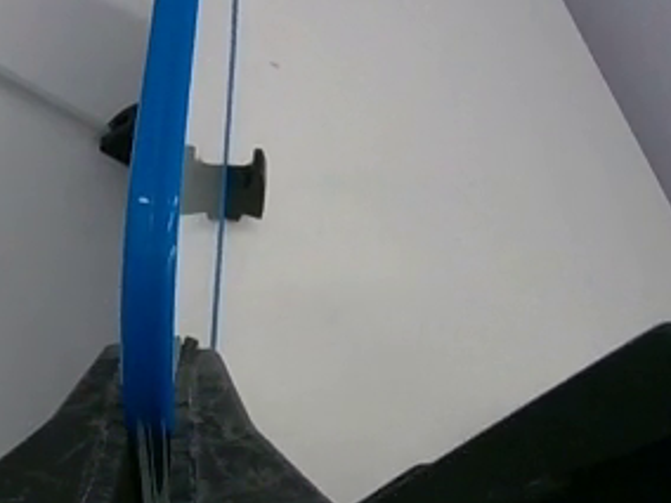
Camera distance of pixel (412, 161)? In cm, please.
52.8 centimeters.
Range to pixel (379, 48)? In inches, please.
22.1 inches.
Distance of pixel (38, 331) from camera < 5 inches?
No.
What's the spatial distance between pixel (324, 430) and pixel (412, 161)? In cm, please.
19.9 centimeters.
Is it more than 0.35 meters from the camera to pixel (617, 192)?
Yes.
